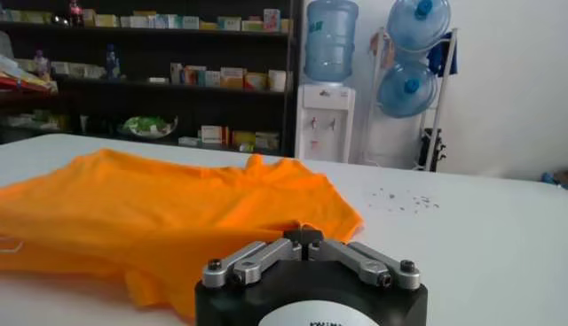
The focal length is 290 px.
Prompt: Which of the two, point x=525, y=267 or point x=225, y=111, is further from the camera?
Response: point x=225, y=111

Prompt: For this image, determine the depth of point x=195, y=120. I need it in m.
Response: 2.05

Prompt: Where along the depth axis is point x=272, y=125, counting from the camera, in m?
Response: 1.96

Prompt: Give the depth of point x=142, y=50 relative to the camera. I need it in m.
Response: 1.97

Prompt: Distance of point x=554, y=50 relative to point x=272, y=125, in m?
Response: 1.66

